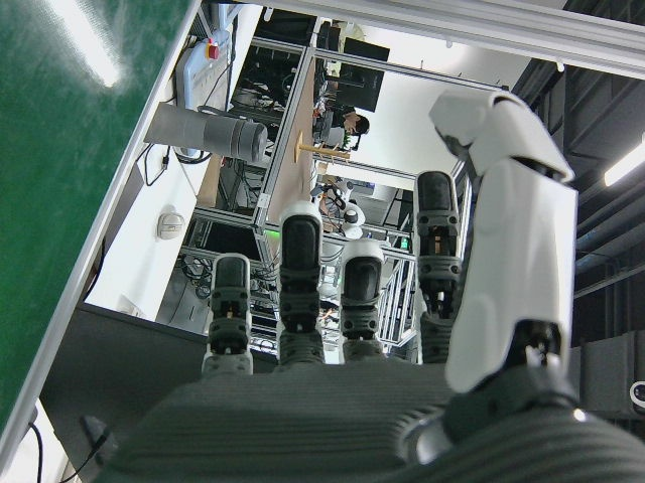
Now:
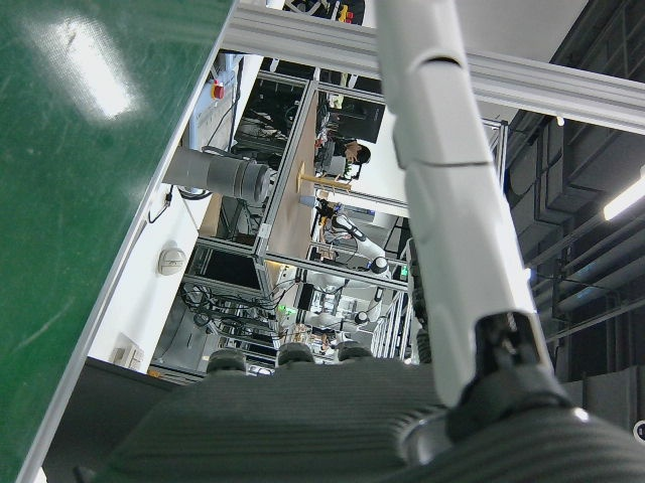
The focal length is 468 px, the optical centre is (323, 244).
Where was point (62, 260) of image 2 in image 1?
[56, 172]
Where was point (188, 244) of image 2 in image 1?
[187, 209]
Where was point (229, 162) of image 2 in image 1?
[225, 121]
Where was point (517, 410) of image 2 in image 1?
on the gripper
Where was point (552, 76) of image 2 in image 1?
[553, 20]
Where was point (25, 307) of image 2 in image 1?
[21, 213]
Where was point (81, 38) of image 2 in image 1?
out of view
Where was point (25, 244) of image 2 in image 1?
[17, 145]
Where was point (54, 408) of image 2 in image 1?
[55, 326]
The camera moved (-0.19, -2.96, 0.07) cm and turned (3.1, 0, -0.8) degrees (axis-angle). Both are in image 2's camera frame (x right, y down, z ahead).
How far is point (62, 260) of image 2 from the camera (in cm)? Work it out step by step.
In image 1: (56, 172)
Lens distortion: small
Corrected for the turn = (56, 172) rotated by (-3.1, 0, 0.8) degrees = (59, 194)
Disparity in y = 194 − 260 = -66 px
Pixels from centre = 194 − 244 = -50 px
Depth = (focal length × move down − pixels from centre × move ahead) ÷ disparity = (468 × (-2.96) − (-50) × 0.07) ÷ (-66) = (-1385.28 − (-3.5)) ÷ (-66) = -1381.78 ÷ (-66) = 20.9 cm
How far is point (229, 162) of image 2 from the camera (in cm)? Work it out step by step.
In image 1: (225, 121)
Lens distortion: small
Corrected for the turn = (225, 121) rotated by (-3.1, 0, 0.8) degrees = (228, 146)
Disparity in y = 146 − 162 = -16 px
Pixels from centre = 146 − 244 = -98 px
Depth = (focal length × move down − pixels from centre × move ahead) ÷ disparity = (468 × (-2.96) − (-98) × 0.07) ÷ (-16) = (-1385.28 − (-6.86)) ÷ (-16) = -1378.42 ÷ (-16) = 86.2 cm
